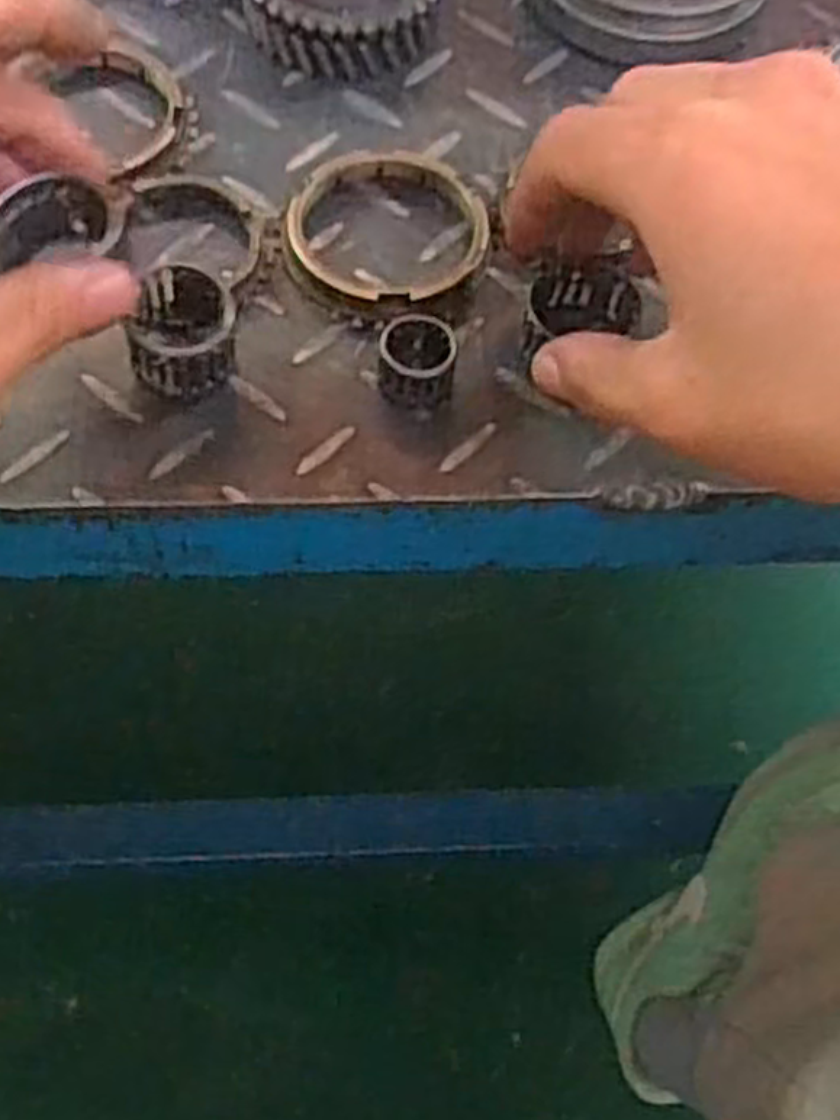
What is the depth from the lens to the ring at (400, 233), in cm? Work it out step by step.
Edges: (282, 233), (493, 233)
Physical span across the view ≈ 6.4 cm
Span in pixels = 493 - 282 = 211 px
Focal length ≈ 1130 px
Depth = focal length * physical span / span in pixels = 1130 * 6.4 / 211 = 34.3 cm
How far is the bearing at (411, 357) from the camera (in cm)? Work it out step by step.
Edges: (416, 313), (416, 412)
Physical span across the view ≈ 2.8 cm
Span in pixels = 412 - 313 = 99 px
Depth = focal length * physical span / span in pixels = 1130 * 2.8 / 99 = 32.0 cm
